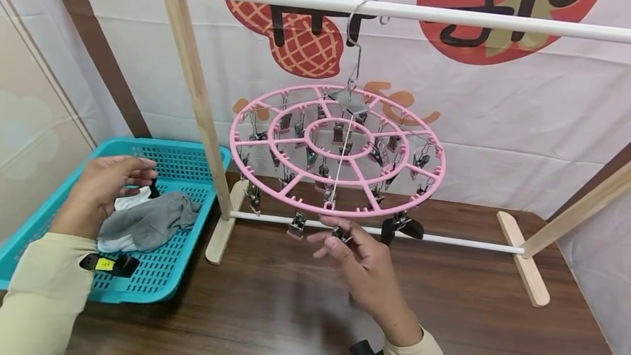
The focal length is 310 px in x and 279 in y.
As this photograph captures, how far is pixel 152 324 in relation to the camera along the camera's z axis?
0.48 m

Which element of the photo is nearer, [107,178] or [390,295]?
[390,295]

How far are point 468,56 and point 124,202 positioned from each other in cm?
66.7

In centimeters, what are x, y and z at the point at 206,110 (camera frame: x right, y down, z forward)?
(-14.7, -10.0, 41.7)

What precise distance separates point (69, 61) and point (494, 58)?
0.71m

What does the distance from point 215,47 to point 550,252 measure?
767mm

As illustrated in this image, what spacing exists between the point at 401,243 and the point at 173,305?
0.45 m

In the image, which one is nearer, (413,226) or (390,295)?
(390,295)

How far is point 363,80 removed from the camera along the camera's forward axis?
1.773 ft

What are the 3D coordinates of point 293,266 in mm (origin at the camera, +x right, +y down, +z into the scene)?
(-41, 182, 573)

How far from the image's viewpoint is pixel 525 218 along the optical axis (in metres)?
0.70

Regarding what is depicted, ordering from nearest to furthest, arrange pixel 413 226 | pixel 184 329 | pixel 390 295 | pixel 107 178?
pixel 390 295 → pixel 107 178 → pixel 413 226 → pixel 184 329

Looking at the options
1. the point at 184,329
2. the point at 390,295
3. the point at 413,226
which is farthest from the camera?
the point at 184,329

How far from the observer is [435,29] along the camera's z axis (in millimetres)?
464

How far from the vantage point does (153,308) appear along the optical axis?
50.5 centimetres

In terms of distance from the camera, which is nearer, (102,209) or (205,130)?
(102,209)

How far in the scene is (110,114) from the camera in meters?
0.64

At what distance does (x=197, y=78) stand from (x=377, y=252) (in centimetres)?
31.3

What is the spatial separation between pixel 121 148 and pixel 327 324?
554 mm

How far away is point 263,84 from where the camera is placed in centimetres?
54.3

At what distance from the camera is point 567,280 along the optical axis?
601 millimetres

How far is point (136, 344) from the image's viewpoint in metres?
0.46

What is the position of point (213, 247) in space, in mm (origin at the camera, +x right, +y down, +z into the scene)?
(-190, 144, 578)
